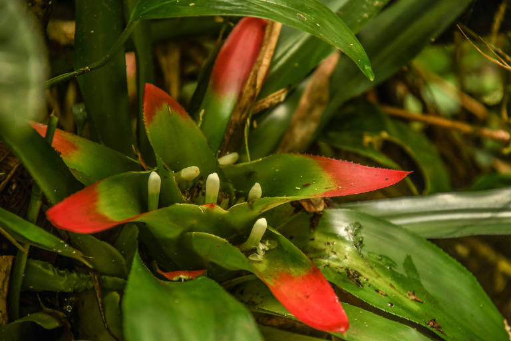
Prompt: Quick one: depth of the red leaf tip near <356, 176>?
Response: I'd say 36.8 cm.

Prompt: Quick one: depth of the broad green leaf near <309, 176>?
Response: I'd say 37.6 cm.

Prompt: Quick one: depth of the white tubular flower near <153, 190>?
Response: I'd say 34.6 cm.

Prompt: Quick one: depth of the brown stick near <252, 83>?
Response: I'd say 44.2 cm.

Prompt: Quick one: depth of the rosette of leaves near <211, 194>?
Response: I'd say 36.0 cm.

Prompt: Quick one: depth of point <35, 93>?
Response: I'd say 24.7 cm.

